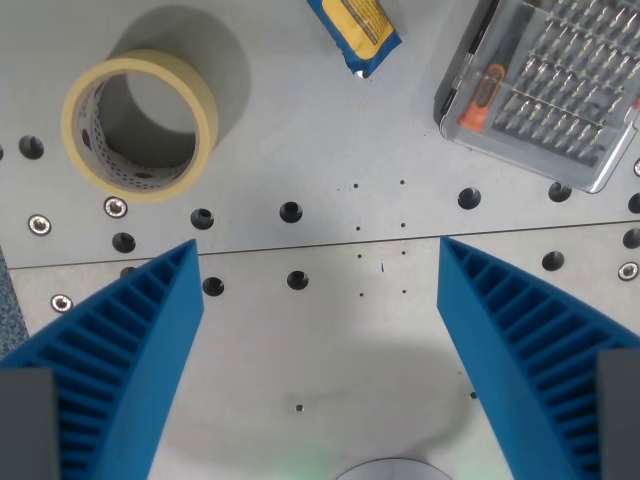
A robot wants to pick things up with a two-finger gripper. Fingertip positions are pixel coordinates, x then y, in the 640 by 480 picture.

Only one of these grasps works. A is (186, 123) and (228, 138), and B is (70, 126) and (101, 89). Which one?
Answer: A

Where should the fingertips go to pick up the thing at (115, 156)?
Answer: [[82, 57], [119, 95]]

